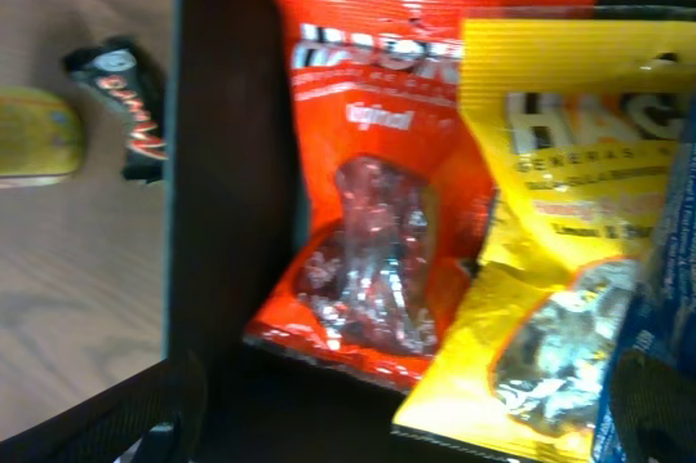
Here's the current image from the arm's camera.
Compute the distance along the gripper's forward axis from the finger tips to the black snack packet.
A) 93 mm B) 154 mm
B)
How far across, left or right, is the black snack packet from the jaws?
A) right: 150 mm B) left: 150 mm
B)
